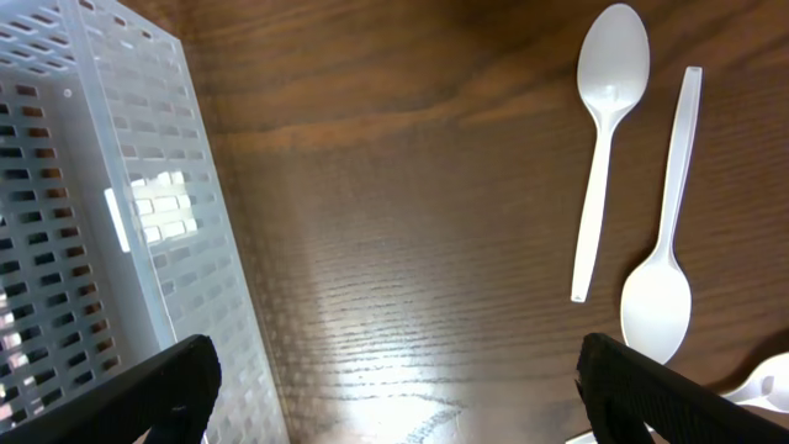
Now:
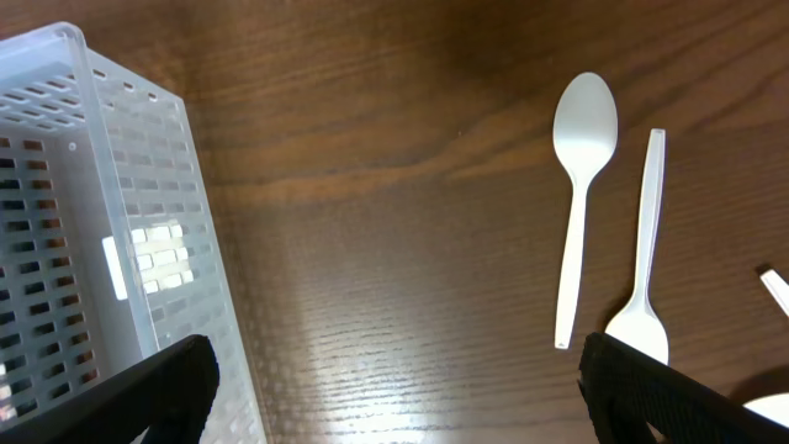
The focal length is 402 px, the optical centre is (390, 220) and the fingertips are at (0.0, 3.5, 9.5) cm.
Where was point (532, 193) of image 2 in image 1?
[552, 138]
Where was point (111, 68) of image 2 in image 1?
[101, 3]
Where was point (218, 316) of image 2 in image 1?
[224, 267]
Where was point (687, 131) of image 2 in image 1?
[727, 68]
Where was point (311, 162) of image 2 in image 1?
[317, 107]
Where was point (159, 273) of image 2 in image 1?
[160, 219]
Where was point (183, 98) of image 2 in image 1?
[179, 38]
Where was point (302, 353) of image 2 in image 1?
[311, 305]
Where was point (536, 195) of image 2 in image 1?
[557, 140]
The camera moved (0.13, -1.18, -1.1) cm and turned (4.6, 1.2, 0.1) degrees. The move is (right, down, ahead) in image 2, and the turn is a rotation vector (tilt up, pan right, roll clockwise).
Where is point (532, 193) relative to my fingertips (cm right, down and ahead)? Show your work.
Match in image 1: (552, 138)
Lens distortion: small
Without the rotation = (552, 138) rotated by (-4.6, -1.2, -0.1) degrees = (540, 171)
Shift in y = 171 - 193 = -22 px
Pixels from centre = 171 - 220 = -49 px
Depth = (focal length * move down - pixels from centre * move ahead) / shift = (402 * (-1.18) - (-49) * (-1.1)) / (-22) = (-474.36 - 53.9) / (-22) = -528.26 / (-22) = 24.0 cm
Right of the camera = (x - centre x) * depth / focal length = (532 - 390) * 24.0 / 402 = 8.5 cm
Down from the camera = (y - centre y) * depth / focal length = (193 - 220) * 24.0 / 402 = -1.6 cm
From the fingertips = (right, down, depth) - fingertips = (8.5, -1.6, 24.0) - (0.0, 3.5, 9.5) = (8.5, -5.1, 14.5) cm
Would closing now pinch that exact spot? no
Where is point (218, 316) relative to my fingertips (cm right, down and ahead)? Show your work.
Match in image 1: (224, 267)
Lens distortion: small
Without the rotation = (224, 267) rotated by (-4.6, -1.2, -0.1) degrees = (212, 301)
Shift in y = 301 - 316 = -15 px
Pixels from centre = 301 - 220 = 81 px
Depth = (focal length * move down - pixels from centre * move ahead) / shift = (402 * (-1.18) - 81 * (-1.1)) / (-15) = (-474.36 - (-89.1)) / (-15) = -385.26 / (-15) = 25.7 cm
Right of the camera = (x - centre x) * depth / focal length = (218 - 390) * 25.7 / 402 = -11.0 cm
Down from the camera = (y - centre y) * depth / focal length = (316 - 220) * 25.7 / 402 = 6.1 cm
From the fingertips = (right, down, depth) - fingertips = (-11.0, 6.1, 25.7) - (0.0, 3.5, 9.5) = (-11.0, 2.6, 16.2) cm
Would closing now pinch that exact spot? no
